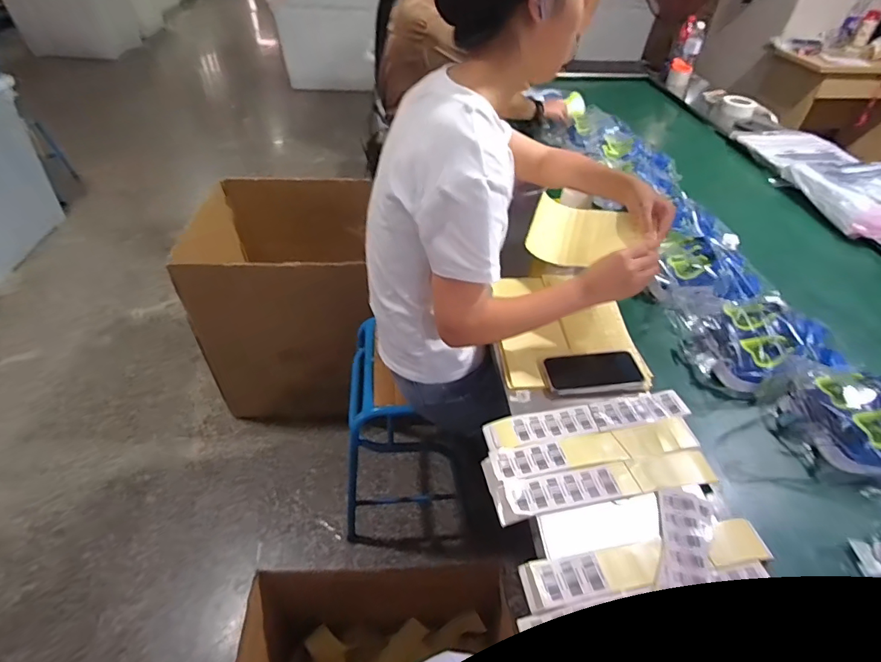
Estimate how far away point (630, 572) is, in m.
0.58
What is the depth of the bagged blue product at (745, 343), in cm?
85.8
